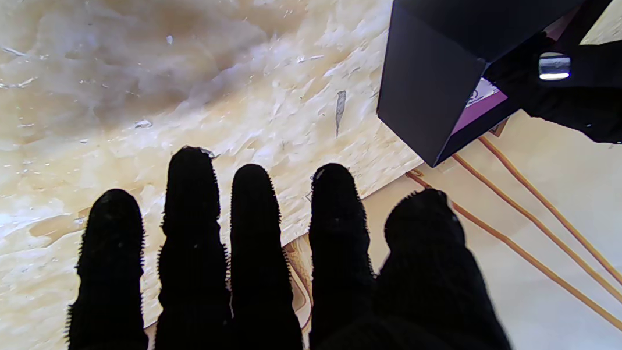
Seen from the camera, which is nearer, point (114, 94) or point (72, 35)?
point (72, 35)

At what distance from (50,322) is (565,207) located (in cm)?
68.9

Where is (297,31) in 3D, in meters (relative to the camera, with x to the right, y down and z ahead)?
(-0.008, -0.086, 0.191)

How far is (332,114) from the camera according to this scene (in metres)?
0.28

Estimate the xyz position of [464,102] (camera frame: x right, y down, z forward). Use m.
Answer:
(0.097, -0.046, 0.213)

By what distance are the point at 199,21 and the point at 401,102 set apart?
0.589 ft

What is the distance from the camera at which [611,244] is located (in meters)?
0.48

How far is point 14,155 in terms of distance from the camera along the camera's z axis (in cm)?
14.5

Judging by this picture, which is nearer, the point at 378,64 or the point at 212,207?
the point at 212,207

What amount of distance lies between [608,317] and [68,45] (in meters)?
0.63

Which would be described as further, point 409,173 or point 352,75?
point 409,173

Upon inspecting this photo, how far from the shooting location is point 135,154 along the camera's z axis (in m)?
0.19

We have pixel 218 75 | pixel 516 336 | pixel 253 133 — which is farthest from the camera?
pixel 516 336

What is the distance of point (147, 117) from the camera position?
174 mm

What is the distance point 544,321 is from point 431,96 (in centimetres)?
40.2

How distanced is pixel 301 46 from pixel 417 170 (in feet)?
1.37

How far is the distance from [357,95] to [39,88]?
221 mm

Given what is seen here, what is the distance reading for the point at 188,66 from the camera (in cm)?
16.5

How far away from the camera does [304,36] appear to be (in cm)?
19.7

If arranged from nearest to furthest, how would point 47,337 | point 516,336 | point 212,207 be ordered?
point 212,207
point 47,337
point 516,336

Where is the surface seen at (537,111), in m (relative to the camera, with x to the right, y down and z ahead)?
(0.144, -0.041, 0.216)

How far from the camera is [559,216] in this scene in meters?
0.52

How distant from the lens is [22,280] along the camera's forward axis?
21.2 cm
